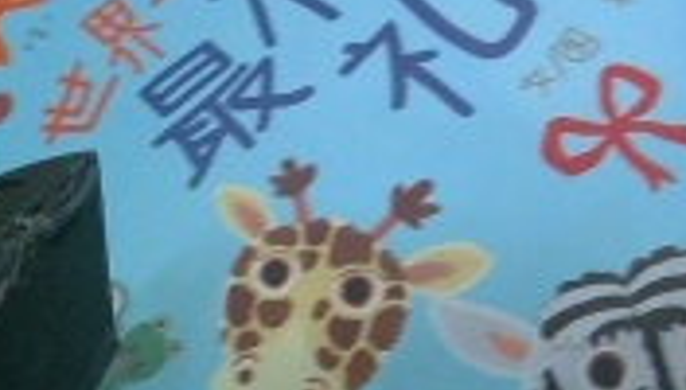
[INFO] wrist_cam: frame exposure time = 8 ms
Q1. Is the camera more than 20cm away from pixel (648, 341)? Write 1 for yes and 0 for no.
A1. 0

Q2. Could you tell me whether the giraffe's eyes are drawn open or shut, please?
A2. The giraffe's eyes are drawn open.

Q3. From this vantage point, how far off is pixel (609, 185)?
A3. It's roughly 13.7cm from the lens.

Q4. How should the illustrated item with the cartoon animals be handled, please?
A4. Please hold it gently by its edges so the printed surface isn't scratched or creased.

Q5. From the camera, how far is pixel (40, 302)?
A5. The depth is 8.0cm.

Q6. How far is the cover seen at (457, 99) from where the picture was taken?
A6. 15.0cm, roughly.

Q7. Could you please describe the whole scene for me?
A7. The photo shows a close, slightly blurry view of a light blue illustrated surface that looks like a children's book cover. It has a cartoon giraffe, part of a zebra, a small green animal, a red ribbon bow and large Chinese characters. A dark object with a rough-looking surface juts in at the left edge and is probably part of the gripper.

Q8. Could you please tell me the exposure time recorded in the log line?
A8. 8 ms

